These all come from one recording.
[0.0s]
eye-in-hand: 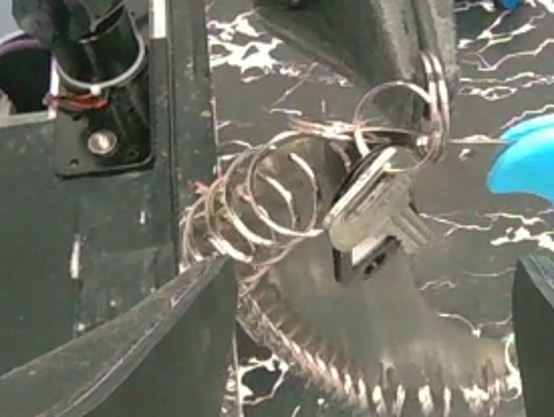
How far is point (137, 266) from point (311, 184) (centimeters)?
Around 39.6 centimetres

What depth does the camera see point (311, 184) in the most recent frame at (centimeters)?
Around 15.9 centimetres

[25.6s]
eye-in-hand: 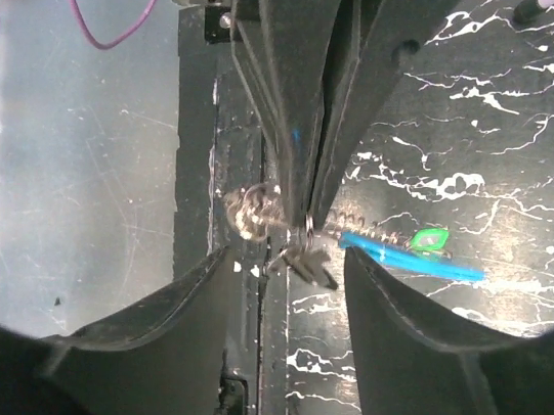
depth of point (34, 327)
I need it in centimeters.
Around 60.6 centimetres

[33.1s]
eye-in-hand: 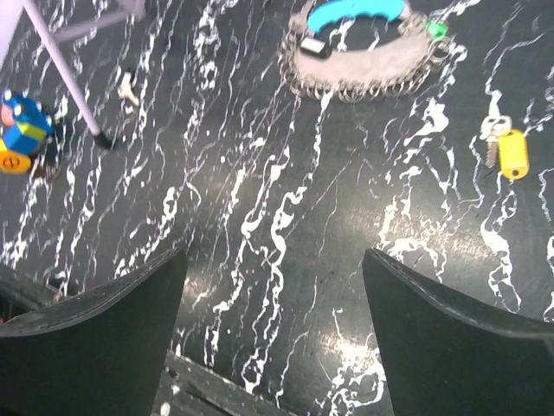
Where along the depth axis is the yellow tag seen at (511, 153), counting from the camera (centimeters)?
Around 32.8 centimetres

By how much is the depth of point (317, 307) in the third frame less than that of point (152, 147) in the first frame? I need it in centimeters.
21.5 centimetres

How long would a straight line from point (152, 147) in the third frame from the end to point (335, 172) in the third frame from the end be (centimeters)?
Around 44.3 centimetres

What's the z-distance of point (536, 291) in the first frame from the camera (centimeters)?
Around 12.3 centimetres

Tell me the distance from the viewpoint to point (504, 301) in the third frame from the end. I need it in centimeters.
Around 49.3 centimetres

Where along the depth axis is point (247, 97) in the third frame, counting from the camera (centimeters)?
Around 45.9 centimetres

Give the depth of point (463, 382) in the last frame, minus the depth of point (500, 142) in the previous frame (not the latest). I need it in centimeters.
-30.4 centimetres

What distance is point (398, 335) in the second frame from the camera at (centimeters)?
Around 7.4 centimetres

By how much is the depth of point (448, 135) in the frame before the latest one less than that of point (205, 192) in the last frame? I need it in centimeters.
6.2 centimetres

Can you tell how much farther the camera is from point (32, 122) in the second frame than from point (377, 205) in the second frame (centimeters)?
Around 22.1 centimetres

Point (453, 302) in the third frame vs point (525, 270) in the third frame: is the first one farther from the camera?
No

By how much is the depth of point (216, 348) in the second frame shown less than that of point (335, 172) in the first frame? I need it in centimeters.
4.5 centimetres

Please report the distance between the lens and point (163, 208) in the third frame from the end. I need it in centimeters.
Around 56.5 centimetres

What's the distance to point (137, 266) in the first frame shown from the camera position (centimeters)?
Around 54.1 centimetres

